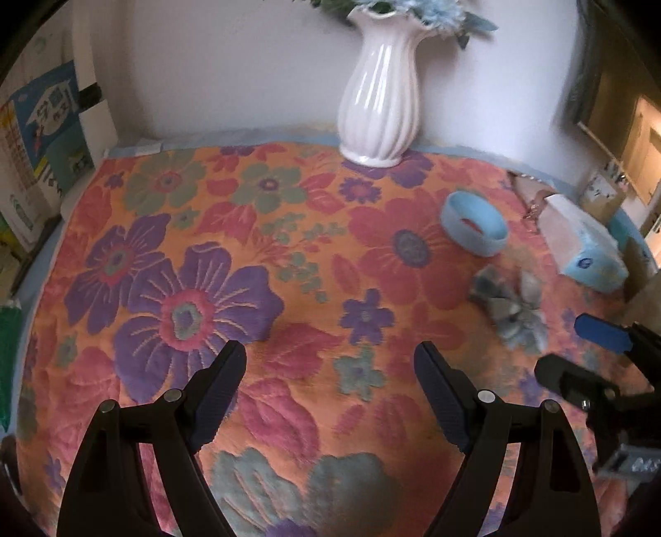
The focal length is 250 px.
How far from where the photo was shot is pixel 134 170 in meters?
0.208

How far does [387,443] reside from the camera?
0.106 meters

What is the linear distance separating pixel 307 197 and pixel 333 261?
73mm

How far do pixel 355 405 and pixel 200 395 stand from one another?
0.079 meters

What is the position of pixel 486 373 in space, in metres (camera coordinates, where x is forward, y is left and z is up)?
(0.131, -0.102, -0.063)

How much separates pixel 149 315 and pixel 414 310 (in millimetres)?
171

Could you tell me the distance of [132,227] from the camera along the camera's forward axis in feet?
0.573

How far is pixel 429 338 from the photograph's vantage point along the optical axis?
0.473 ft

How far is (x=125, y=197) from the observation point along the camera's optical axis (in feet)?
0.629

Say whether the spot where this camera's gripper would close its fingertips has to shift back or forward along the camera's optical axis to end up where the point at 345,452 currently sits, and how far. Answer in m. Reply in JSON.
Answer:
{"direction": "back", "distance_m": 0.028}

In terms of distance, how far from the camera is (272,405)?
11.3 cm

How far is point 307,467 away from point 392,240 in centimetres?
16.3

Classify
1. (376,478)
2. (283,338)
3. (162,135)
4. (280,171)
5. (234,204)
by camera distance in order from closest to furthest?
(376,478), (283,338), (234,204), (280,171), (162,135)

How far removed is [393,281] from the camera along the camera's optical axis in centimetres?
16.7

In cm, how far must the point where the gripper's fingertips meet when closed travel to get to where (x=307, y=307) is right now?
2.8

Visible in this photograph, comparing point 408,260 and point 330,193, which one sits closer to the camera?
point 408,260

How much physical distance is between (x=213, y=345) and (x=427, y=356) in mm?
110

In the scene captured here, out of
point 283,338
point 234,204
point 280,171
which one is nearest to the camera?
point 283,338

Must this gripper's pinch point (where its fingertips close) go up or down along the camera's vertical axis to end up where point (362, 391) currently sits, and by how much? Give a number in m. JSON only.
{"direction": "down", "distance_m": 0.026}

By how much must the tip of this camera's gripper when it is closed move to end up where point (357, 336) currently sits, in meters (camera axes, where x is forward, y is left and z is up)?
(0.011, -0.018, 0.000)

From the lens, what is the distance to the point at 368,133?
21.8 centimetres

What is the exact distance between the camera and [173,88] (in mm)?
226

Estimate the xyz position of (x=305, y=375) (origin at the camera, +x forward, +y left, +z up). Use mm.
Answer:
(125, 11, -52)

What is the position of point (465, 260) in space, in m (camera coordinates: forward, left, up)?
(0.186, -0.113, 0.013)

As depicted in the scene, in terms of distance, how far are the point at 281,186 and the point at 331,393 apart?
0.176 m

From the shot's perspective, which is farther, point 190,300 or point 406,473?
point 190,300

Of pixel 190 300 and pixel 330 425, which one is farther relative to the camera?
pixel 190 300
